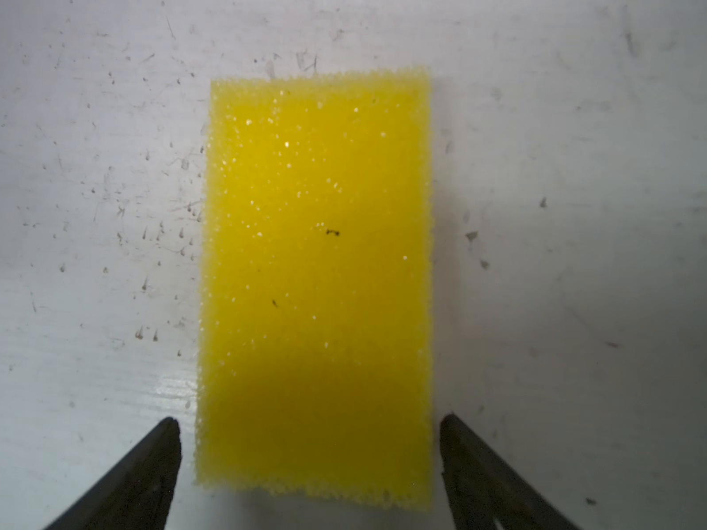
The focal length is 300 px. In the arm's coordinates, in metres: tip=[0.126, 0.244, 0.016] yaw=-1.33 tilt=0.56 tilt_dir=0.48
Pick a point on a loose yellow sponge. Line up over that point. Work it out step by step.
Loose yellow sponge: at (314, 274)
Going straight down, the gripper lands at: (311, 415)
Error right in the image ≈ 0.004 m
Error up in the image ≈ 0.045 m
Image right, in the arm's axes = (cos(yaw), sin(yaw)) = (cos(-1.33), sin(-1.33)) = (0.238, -0.971)
Image up, in the arm's axes = (-sin(yaw), cos(yaw)) = (0.971, 0.238)
Move = error right × image right + error up × image up = 0.004 × (0.238, -0.971) + 0.045 × (0.971, 0.238) = (0.045, 0.007) m
New position = tip + move = (0.126, 0.244) + (0.045, 0.007) = (0.171, 0.251) m
Distance to move = √(0.045² + 0.007²) = 0.046 m
Lined up before moving (within 0.02 m)? 0.046 ≥ 0.02, so no
